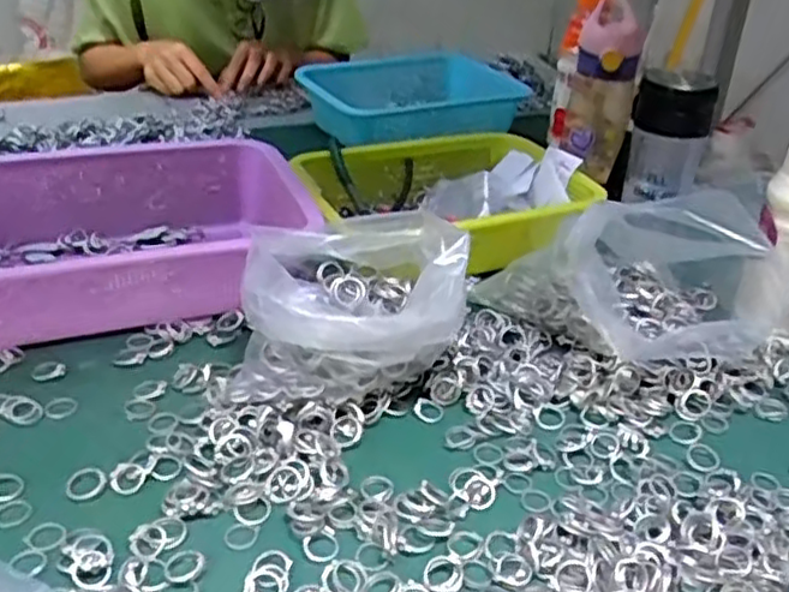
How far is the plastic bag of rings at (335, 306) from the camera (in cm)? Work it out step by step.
Edges: (240, 304), (465, 304)
Real span ≈ 16.1 cm
Span in the image = 465 − 240 = 225 px
Focal length ≈ 790 px
Distance from the camera = focal length × real span ÷ span in the image = 790 × 16.1 ÷ 225 = 56.5 cm
